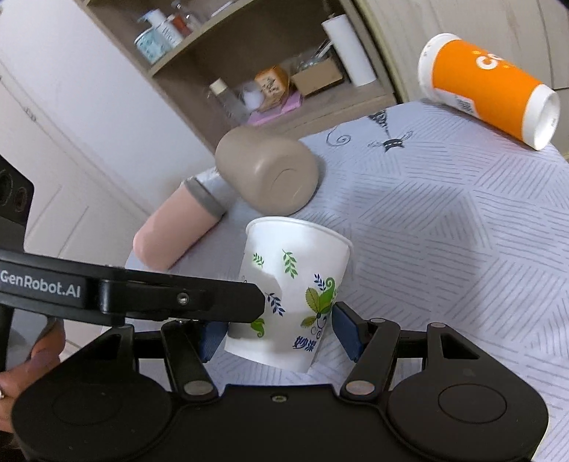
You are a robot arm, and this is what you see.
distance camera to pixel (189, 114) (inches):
25.3
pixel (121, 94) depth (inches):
35.8
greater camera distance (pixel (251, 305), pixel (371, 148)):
pixel (371, 148)
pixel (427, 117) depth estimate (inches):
9.9
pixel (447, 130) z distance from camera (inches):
8.8
